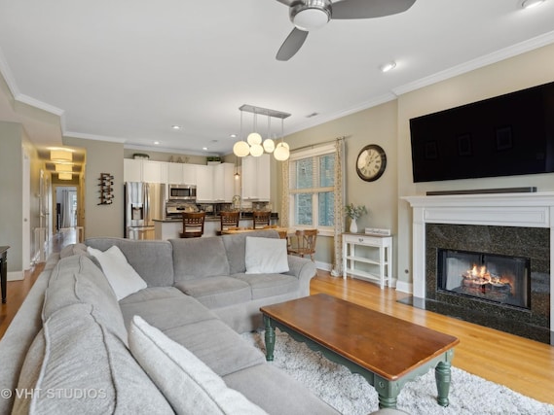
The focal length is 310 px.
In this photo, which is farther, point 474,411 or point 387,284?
point 387,284

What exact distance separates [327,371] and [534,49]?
143 inches

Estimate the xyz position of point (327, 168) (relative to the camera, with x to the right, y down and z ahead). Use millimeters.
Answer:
(951, -728, 5723)

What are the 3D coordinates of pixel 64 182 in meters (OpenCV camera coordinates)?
(-8.46, -1.01, 12.28)

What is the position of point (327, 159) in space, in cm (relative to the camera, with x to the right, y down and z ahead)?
(95, -89, 571)

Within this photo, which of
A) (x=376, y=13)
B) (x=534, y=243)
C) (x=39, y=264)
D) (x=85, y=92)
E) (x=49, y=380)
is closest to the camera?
(x=49, y=380)

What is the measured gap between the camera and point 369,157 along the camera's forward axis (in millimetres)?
4851

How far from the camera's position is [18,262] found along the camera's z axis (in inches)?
193

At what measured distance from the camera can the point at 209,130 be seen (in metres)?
6.32

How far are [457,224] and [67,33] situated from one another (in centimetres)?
453

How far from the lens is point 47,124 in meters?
4.94

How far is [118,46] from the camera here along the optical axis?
10.0ft

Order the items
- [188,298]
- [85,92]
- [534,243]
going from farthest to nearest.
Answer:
[85,92] → [534,243] → [188,298]

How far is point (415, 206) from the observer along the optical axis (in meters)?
4.00

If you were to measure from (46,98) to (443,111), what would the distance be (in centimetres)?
541

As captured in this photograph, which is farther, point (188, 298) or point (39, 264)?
point (39, 264)

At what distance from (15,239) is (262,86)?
15.0ft

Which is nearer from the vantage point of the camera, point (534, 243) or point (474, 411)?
point (474, 411)

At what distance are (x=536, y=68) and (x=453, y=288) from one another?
99.8 inches

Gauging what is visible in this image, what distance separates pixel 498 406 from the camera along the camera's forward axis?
1.81 meters

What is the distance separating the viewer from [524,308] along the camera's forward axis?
313 cm

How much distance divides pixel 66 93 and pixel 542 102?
18.6ft

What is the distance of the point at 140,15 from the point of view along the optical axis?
8.44 ft
